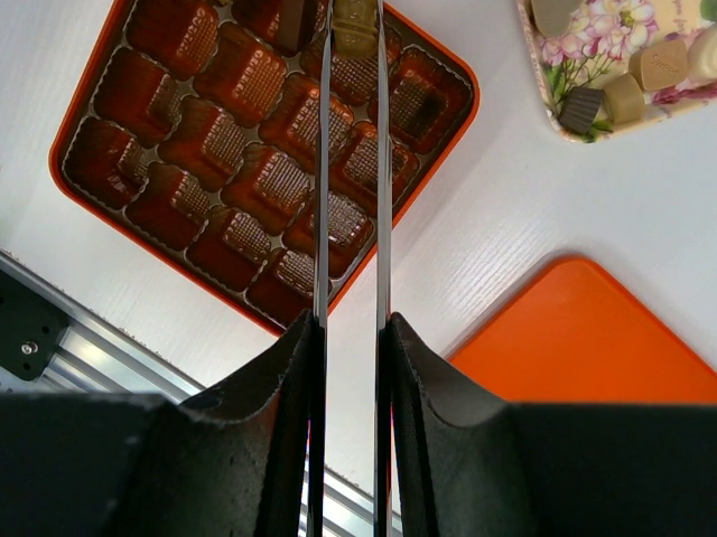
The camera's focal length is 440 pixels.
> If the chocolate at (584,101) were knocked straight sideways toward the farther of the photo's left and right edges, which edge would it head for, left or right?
left
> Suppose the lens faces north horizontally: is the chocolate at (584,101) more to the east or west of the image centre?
east
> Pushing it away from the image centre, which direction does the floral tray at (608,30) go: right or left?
right
